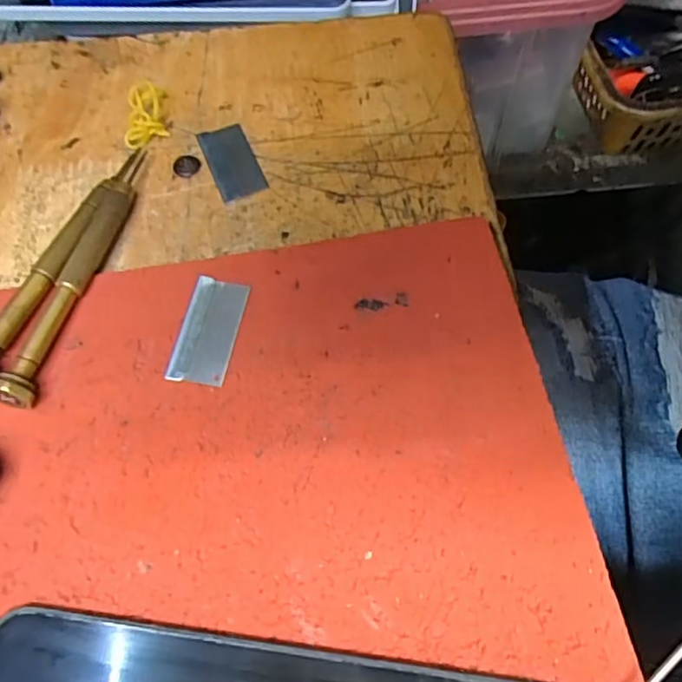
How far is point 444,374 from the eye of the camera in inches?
7.61

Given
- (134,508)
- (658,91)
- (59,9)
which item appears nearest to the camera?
(134,508)

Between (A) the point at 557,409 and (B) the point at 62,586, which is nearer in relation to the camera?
(B) the point at 62,586

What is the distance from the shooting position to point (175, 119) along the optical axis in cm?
25.5

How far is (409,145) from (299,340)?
0.10 m

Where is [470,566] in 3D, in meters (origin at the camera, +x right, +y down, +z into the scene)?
(0.036, 0.062, 0.167)

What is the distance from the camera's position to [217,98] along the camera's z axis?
260 millimetres

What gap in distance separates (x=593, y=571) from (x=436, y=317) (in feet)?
0.29

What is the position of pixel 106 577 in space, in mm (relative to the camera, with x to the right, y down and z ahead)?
(-65, 66, 169)

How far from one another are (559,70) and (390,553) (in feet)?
1.14

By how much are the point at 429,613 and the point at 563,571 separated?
38mm

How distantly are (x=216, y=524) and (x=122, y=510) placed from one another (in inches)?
1.10

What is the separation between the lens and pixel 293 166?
24.2 centimetres

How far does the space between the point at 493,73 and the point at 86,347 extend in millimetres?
316

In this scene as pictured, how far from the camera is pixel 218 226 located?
0.23m

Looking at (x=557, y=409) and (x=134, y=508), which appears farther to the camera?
(x=557, y=409)

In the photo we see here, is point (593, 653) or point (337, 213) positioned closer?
point (593, 653)

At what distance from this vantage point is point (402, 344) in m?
0.20

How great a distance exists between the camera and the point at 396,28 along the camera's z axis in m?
0.28

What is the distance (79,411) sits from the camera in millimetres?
191

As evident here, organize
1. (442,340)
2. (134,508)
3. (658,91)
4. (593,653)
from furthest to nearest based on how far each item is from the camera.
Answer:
(658,91)
(442,340)
(134,508)
(593,653)

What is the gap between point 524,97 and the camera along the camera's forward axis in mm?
409

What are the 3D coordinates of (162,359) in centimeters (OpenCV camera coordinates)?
(-5.8, 0.6, 19.9)
